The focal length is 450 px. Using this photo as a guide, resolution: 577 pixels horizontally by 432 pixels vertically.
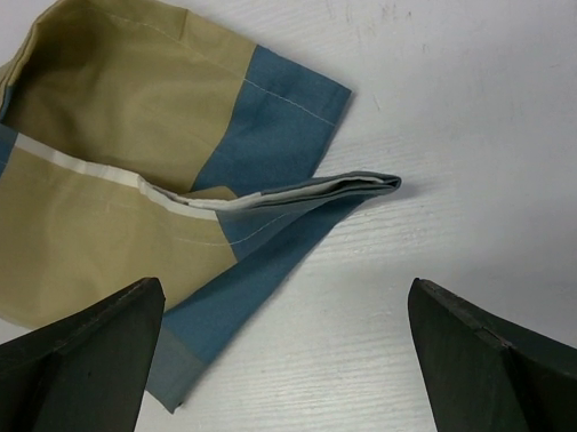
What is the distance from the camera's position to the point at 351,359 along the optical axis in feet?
0.845

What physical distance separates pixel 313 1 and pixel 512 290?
0.644 ft

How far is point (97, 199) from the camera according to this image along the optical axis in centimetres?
29.2

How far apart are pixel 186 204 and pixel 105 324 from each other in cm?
12.7

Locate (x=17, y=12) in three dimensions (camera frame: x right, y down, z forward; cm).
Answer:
(-20.8, -15.6, 34.2)

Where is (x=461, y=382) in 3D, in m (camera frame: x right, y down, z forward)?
(0.040, 0.038, 0.103)

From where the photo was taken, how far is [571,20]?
22.5 centimetres

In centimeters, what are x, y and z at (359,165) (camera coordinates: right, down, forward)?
(4.0, -2.9, 25.7)

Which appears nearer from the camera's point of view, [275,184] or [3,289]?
[275,184]

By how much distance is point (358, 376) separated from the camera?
256 millimetres

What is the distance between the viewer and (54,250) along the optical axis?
0.964ft

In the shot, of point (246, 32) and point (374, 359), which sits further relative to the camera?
point (246, 32)

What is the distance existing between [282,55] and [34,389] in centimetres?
23.5

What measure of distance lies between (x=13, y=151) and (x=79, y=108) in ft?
0.179

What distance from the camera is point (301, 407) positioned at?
267mm

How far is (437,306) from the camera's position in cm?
12.0

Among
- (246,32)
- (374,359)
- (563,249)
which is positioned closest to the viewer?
(563,249)

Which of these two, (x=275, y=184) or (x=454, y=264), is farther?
(x=275, y=184)

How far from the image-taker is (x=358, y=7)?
259 mm

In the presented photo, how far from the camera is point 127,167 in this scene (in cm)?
30.0

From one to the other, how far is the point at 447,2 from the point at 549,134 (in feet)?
0.289

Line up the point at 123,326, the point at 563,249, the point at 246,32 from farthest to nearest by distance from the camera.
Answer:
the point at 246,32, the point at 563,249, the point at 123,326

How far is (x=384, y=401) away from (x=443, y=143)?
0.481ft
